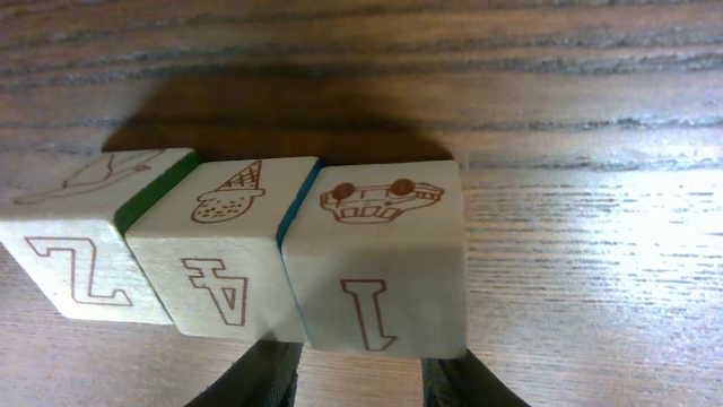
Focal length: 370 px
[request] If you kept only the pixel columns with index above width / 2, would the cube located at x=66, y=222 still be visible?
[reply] No.
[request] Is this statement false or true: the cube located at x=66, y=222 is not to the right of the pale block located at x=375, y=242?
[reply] True.
